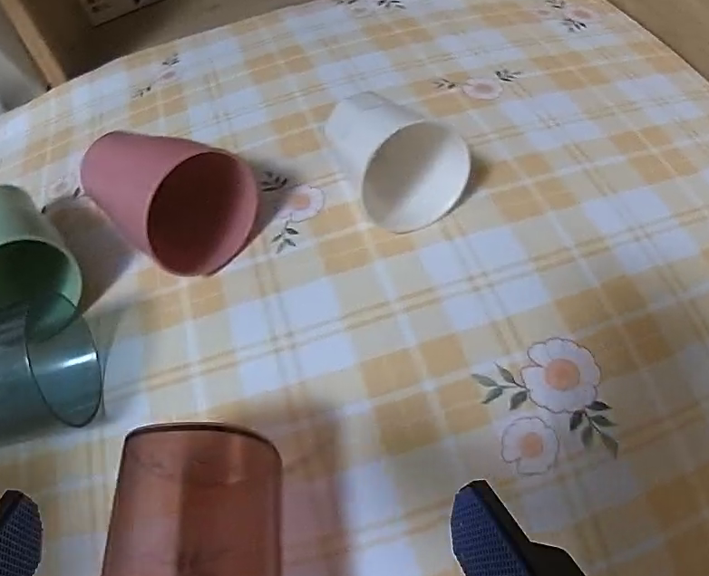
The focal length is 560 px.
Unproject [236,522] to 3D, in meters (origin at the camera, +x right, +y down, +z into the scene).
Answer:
(-0.037, 0.077, 0.170)

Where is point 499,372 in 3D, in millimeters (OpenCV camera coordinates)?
(67, 37, 251)

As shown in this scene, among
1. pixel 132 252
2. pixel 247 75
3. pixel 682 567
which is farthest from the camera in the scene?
pixel 247 75

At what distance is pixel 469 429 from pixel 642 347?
0.099 meters

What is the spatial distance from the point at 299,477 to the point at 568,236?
0.190 metres

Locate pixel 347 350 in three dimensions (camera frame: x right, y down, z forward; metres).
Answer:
(-0.003, 0.029, 0.267)

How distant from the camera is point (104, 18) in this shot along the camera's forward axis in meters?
0.618

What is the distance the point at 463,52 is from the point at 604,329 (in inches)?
10.13

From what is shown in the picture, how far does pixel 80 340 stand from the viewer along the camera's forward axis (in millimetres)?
269

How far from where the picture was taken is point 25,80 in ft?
1.602

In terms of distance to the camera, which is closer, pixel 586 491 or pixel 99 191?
pixel 586 491

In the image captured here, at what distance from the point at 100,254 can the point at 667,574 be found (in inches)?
14.01

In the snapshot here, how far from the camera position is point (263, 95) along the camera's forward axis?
1.336ft

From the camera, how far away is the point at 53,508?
0.229 metres

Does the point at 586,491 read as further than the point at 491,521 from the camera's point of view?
Yes

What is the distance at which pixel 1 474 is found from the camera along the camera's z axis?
0.793ft

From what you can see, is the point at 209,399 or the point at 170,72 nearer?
the point at 209,399

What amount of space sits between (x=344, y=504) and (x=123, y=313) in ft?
0.542

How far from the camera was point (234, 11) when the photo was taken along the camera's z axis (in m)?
0.566

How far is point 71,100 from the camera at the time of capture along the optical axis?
1.493 ft

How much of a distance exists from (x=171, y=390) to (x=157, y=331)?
3.8 centimetres

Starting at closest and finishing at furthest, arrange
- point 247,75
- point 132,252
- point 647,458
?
point 647,458 → point 132,252 → point 247,75

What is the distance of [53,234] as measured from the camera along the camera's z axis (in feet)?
0.899
